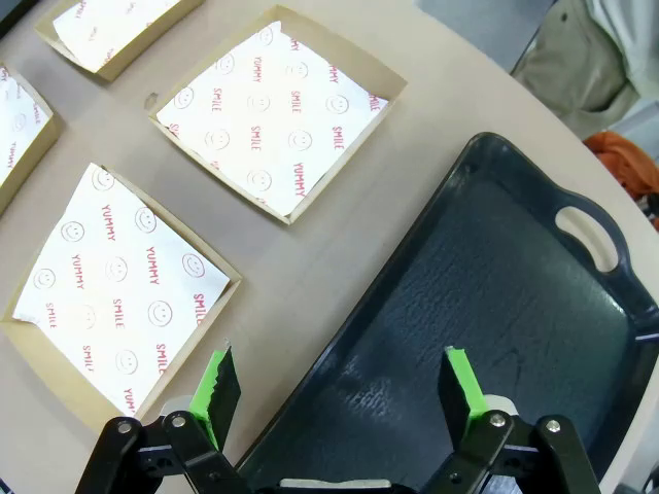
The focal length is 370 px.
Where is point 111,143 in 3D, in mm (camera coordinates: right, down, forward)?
(-172, -86, 244)

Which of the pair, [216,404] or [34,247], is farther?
[34,247]

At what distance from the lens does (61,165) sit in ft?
0.77

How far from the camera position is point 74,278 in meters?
0.22

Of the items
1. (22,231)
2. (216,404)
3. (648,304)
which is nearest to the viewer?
(216,404)

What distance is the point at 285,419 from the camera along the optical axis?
21.9 centimetres

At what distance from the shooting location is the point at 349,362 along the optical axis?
0.787ft

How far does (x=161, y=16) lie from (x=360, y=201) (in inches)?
9.09

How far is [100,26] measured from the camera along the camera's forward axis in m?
0.26

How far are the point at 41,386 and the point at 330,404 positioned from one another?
21.9cm

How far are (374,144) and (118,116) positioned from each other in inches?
8.02

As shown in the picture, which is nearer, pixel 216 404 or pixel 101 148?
pixel 216 404

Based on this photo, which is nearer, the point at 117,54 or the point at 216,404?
the point at 216,404

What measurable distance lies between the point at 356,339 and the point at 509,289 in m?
0.13

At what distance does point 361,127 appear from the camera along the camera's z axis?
0.890 ft

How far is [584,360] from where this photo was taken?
0.27 metres

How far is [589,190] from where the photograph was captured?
29.9 centimetres

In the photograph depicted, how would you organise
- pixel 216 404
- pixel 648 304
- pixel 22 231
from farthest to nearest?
1. pixel 648 304
2. pixel 22 231
3. pixel 216 404

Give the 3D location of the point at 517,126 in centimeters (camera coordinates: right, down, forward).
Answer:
(16.5, -11.7, 29.6)

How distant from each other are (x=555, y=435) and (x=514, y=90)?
0.32 m

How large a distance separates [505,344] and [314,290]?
14.9 cm

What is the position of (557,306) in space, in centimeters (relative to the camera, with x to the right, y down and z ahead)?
(18.5, 4.2, 27.1)

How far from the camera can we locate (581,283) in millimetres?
279
